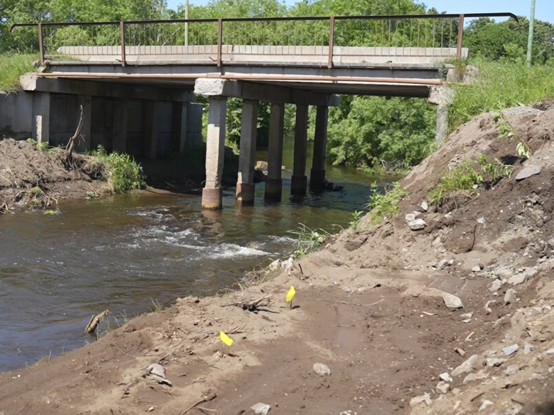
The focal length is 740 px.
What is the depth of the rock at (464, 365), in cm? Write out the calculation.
Endpoints: (452, 376), (478, 355)
Physical size ≈ 26.0 cm
Apparent size = sqrt((478 - 452)^2 + (376 - 355)^2) = 33 px
Distance from the camera = focal length * physical size / apparent size = 740 * 26.0 / 33 = 583.0 cm
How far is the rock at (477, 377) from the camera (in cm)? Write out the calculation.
Endpoints: (462, 382), (488, 374)
Physical size ≈ 20.4 cm
Apparent size = sqrt((488 - 462)^2 + (382 - 374)^2) = 27 px
Distance from the camera = focal length * physical size / apparent size = 740 * 20.4 / 27 = 559.1 cm
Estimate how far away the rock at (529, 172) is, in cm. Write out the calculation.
Endpoints: (514, 177), (541, 167)
Physical size ≈ 34.7 cm
Apparent size = sqrt((541 - 514)^2 + (177 - 167)^2) = 29 px
Distance from the camera = focal length * physical size / apparent size = 740 * 34.7 / 29 = 885.4 cm
